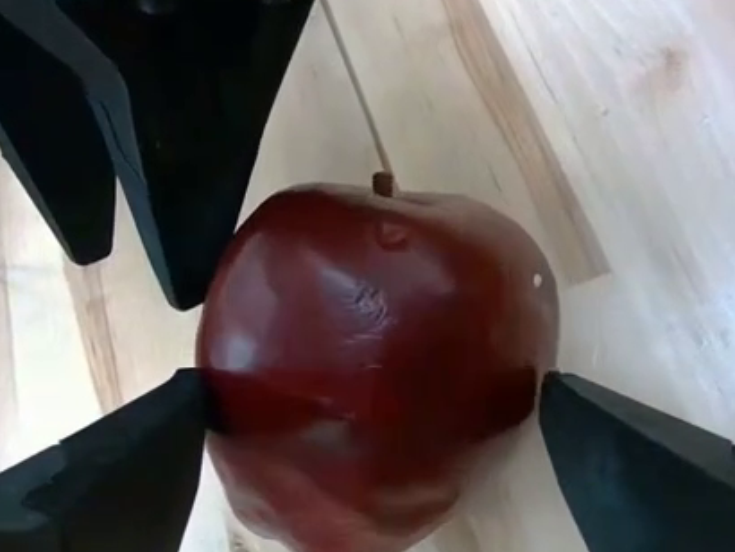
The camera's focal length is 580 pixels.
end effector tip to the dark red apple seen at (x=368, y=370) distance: 1.9 cm.
